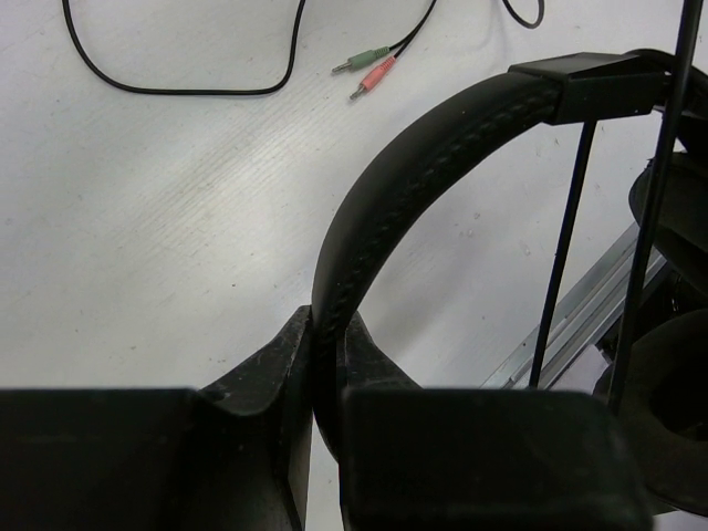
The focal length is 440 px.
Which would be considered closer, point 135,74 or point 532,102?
point 532,102

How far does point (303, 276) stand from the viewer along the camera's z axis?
30.6cm

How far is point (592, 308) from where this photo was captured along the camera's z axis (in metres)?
0.38

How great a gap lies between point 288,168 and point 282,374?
0.23m

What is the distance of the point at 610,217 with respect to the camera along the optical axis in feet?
1.25

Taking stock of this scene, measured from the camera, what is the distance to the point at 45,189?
0.26 meters

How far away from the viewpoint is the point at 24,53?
0.26 m

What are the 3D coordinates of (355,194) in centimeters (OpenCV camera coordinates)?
(0.3, -2.0, 11.5)

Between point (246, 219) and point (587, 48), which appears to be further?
point (587, 48)

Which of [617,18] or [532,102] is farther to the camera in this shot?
[617,18]

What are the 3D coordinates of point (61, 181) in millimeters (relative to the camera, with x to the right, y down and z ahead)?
(-174, -54, 263)

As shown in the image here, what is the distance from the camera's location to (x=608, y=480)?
0.096 feet

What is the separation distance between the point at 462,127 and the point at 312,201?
217mm

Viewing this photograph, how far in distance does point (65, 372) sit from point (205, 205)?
0.13 metres

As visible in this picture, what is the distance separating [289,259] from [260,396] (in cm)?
23.2

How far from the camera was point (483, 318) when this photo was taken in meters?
0.35

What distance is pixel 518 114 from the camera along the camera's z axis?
95mm

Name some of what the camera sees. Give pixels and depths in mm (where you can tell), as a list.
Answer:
- thin black cable [177,92]
- padded headband [443,122]: 101 mm
- metal rail [575,321]: 372 mm
